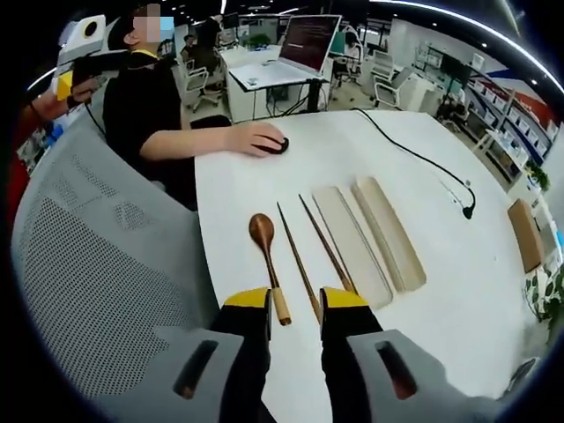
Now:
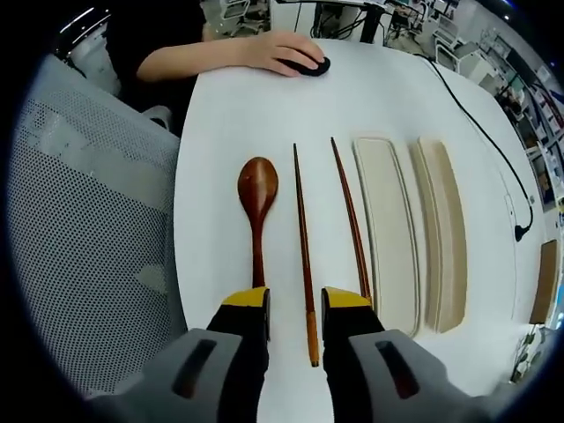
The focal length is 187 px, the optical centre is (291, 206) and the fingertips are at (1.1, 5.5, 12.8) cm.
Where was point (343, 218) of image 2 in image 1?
[317, 241]
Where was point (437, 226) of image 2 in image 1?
[381, 232]
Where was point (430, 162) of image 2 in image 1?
[366, 193]
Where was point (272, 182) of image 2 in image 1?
[270, 226]
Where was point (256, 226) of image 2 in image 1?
[266, 253]
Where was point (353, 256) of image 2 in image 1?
[331, 264]
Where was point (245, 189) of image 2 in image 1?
[255, 234]
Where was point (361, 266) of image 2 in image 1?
[338, 269]
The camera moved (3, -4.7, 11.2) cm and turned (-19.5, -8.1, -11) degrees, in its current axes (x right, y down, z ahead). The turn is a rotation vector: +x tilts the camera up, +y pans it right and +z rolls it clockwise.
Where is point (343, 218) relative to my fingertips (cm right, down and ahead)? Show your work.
Match in image 1: (317, 241)
Lens distortion: small
With the camera's turn undone = (317, 241) rotated by (19.5, 8.1, 11) degrees = (343, 184)
Shift in y = 184 - 218 = -34 px
Pixels from centre = 184 - 206 = -22 px
Depth = (focal length * move down - pixels from centre * move ahead) / shift = (187 * (-4.7) - (-22) * 11.2) / (-34) = (-878.9 - (-246.4)) / (-34) = -632.5 / (-34) = 18.6 cm
Right of the camera ~ 5.3 cm
Down from the camera ~ 1.3 cm
Offset = (right, down, depth) - fingertips = (5.3, 1.3, 18.6) - (1.1, 5.5, 12.8) = (4.2, -4.2, 5.8) cm
Would closing now pinch that exact spot? no
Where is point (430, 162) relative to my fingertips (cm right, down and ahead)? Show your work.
Match in image 1: (366, 193)
Lens distortion: too large to triangulate
Depth ~ 18.2 cm
Right of the camera ~ 17.4 cm
Down from the camera ~ -5.5 cm
Offset = (right, down, depth) - fingertips = (17.4, -5.5, 18.2) - (1.1, 5.5, 12.8) = (16.3, -11.0, 5.4) cm
Would closing now pinch that exact spot? no
